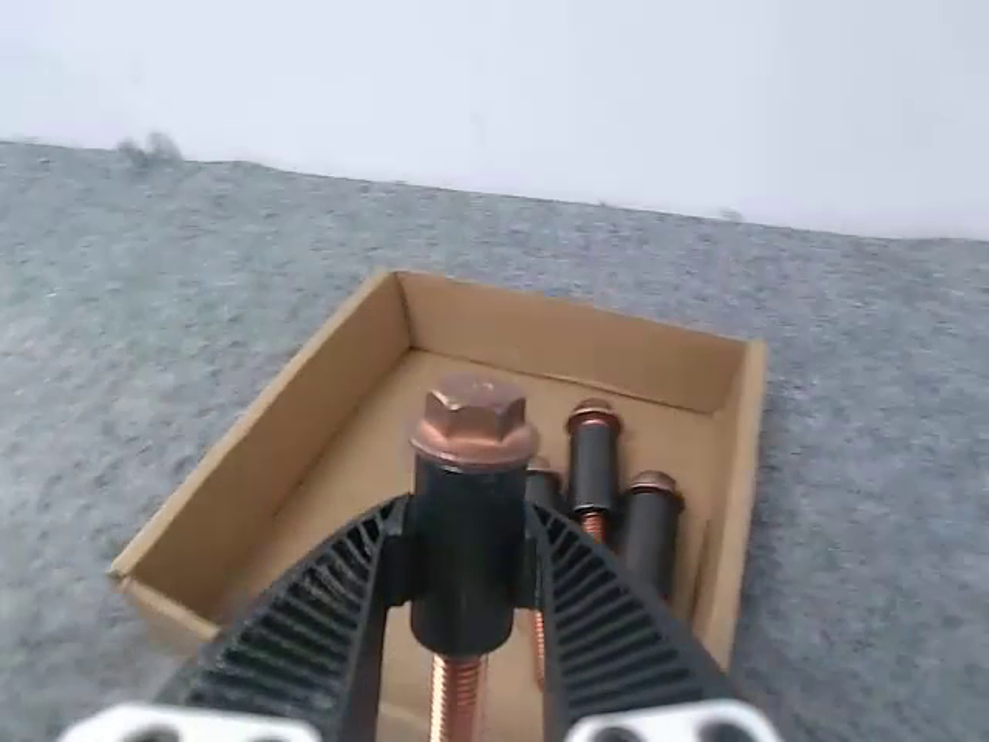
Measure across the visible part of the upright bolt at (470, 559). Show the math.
Physical span ≈ 1.6 cm
Opposite edges: (419, 558), (518, 560)
Apparent span = √((518 − 419)² + (560 − 558)²) = 99 px
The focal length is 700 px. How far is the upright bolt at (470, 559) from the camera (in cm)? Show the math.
Distance = focal length × physical span / apparent span = 700 × 1.6 / 99 = 11.3 cm
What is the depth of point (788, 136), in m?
0.358
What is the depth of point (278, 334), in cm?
33.0
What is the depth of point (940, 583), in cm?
21.6
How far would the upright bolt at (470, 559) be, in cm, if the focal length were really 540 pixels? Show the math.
Distance = focal length × physical span / apparent span = 540 × 1.6 / 99 = 8.7 cm
